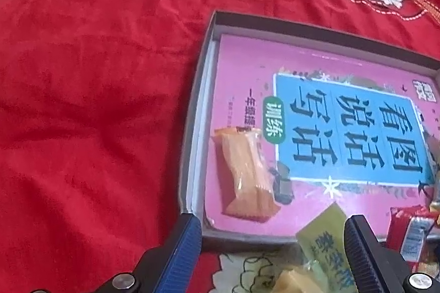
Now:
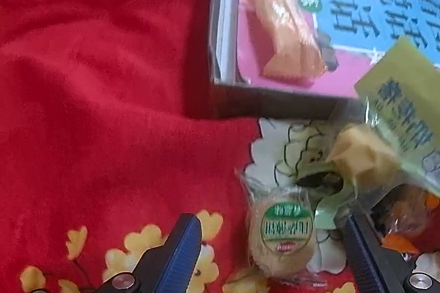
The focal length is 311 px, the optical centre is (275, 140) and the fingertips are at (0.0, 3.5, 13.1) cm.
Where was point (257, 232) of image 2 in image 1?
out of view
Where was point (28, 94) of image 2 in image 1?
[32, 212]
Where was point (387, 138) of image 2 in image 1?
[318, 279]
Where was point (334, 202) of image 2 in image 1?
out of view
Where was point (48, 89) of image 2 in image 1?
[49, 214]
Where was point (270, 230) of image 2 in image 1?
out of view
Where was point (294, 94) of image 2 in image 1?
[246, 241]
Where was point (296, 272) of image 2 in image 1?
out of view
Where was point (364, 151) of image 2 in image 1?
out of view
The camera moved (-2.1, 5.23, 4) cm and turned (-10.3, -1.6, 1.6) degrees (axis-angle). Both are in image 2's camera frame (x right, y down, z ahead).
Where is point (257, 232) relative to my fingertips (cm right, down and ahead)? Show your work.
Match in image 1: out of view, so can't triangulate
Estimated depth ≈ 13.5 cm
Right of the camera = (x - centre x) * depth / focal length = (257 - 275) * 13.5 / 311 = -0.8 cm
Down from the camera = (y - centre y) * depth / focal length = (232 - 140) * 13.5 / 311 = 4.0 cm
From the fingertips = (right, down, depth) - fingertips = (-0.8, 4.0, 13.5) - (0.0, 3.5, 13.1) = (-0.8, 0.5, 0.4) cm
If I closed now, would that point be between the fingertips? yes
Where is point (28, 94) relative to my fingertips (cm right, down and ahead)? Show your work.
Match in image 1: (32, 212)
Lens distortion: too large to triangulate
Estimated depth ≈ 13.9 cm
Right of the camera ≈ -14.6 cm
Down from the camera ≈ -2.7 cm
From the fingertips = (right, down, depth) - fingertips = (-14.6, -2.7, 13.9) - (0.0, 3.5, 13.1) = (-14.6, -6.2, 0.8) cm
If I closed now, would that point be between the fingertips? no
